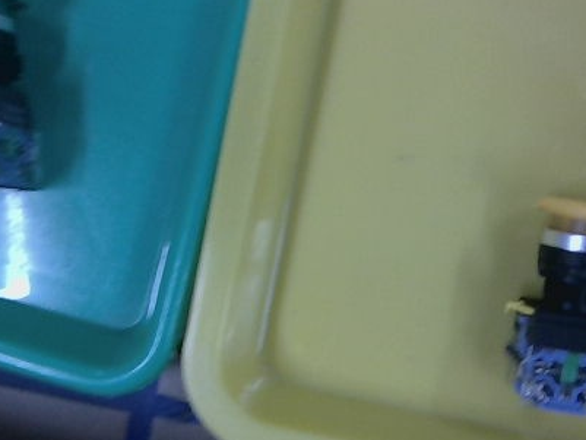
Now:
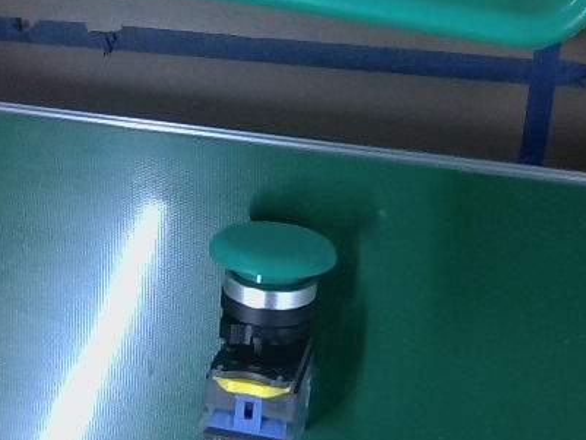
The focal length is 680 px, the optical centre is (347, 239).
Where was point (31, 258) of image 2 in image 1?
out of view
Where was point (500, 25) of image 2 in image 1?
[72, 372]
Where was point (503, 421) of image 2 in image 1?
out of view
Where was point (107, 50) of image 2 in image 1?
out of view
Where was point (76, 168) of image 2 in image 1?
out of view
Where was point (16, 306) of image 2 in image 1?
out of view
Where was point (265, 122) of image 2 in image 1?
out of view
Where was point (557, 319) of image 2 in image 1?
out of view
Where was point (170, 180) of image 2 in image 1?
out of view
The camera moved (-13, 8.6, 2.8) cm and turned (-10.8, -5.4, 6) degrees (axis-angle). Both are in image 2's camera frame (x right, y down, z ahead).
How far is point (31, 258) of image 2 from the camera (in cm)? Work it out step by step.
In image 1: out of view, so can't triangulate
Depth ≈ 23.6 cm
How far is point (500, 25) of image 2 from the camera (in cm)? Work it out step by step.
In image 1: (72, 372)
Lens distortion: small
Corrected for the turn = (72, 372) rotated by (10.8, 5.4, -6) degrees = (157, 263)
Disparity in x = 157 - 500 = -343 px
Pixels from centre = 157 - 347 = -190 px
Depth = (focal length · move right - pixels from centre · move ahead) / disparity = (680 · (-13) - (-190) · 2.8) / (-343) = (-8840 - (-532)) / (-343) = -8308 / (-343) = 24.2 cm
